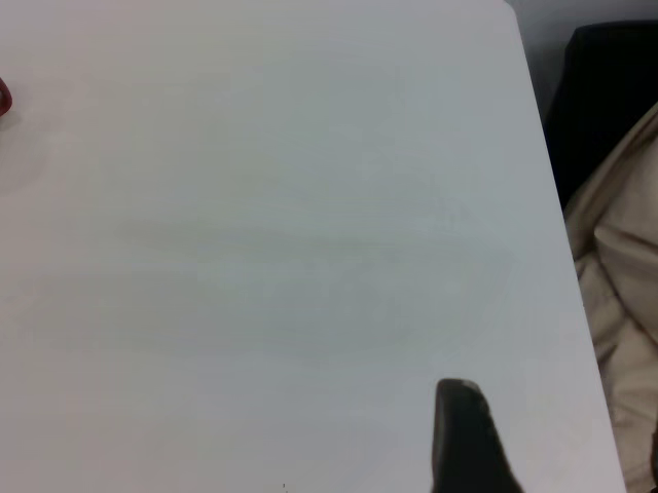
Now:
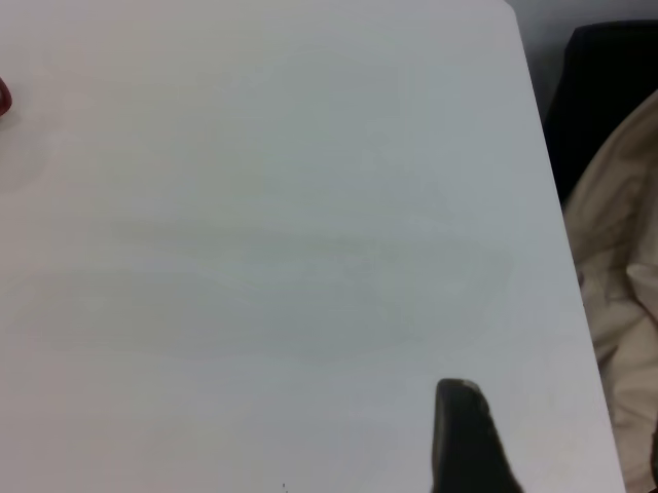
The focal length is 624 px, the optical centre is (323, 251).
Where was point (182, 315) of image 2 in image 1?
[183, 315]
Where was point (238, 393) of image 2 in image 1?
[238, 393]
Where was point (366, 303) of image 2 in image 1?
[366, 303]
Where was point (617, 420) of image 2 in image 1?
[617, 419]
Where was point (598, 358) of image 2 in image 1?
[598, 357]
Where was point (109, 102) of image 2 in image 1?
[110, 102]
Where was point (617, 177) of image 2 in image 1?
[617, 177]
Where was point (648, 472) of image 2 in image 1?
[648, 472]
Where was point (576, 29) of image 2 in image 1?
[576, 29]
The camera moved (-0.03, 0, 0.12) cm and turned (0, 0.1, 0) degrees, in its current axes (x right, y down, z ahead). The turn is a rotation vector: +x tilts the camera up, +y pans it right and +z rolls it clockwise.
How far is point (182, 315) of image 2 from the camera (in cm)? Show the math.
Same point in image 1: (183, 315)
Lens distortion: small
With the camera's turn undone = (183, 315) rotated by (0, -0.1, 0) degrees = (182, 315)
Parallax in x = 182 - 182 = 0 px, too small to triangulate
Depth: about 49.4 cm
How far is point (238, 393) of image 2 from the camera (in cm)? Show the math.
Same point in image 1: (238, 393)
Lens distortion: small
With the camera's turn undone = (238, 393) rotated by (0, -0.1, 0) degrees = (237, 393)
Parallax in x = 237 - 238 = -1 px, too small to triangulate
Depth: about 46.7 cm
